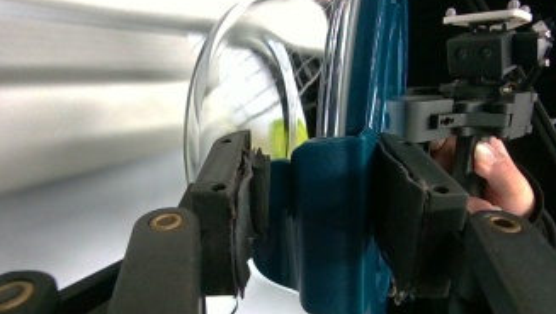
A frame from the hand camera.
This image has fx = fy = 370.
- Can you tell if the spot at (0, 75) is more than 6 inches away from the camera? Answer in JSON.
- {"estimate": true}
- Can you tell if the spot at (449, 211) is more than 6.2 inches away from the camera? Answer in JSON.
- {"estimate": false}
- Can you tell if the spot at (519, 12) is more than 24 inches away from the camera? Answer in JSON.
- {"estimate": false}
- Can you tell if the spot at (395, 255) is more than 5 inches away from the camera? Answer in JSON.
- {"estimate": false}
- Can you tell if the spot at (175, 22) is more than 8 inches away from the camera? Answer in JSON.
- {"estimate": true}
